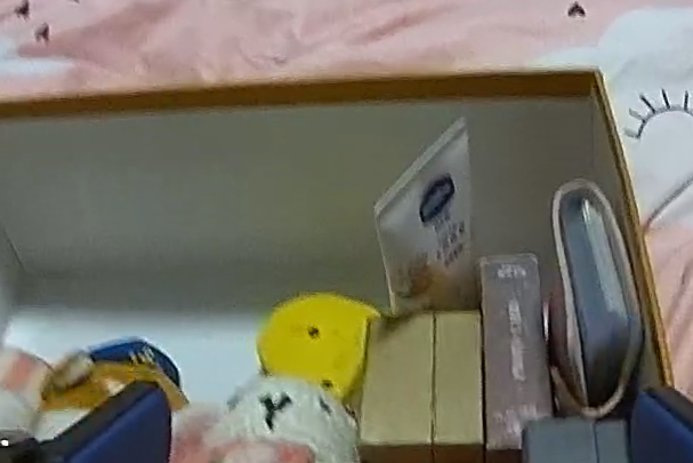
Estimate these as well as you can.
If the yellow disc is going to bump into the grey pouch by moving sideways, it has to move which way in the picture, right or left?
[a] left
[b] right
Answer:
b
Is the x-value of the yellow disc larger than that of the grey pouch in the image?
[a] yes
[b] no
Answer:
b
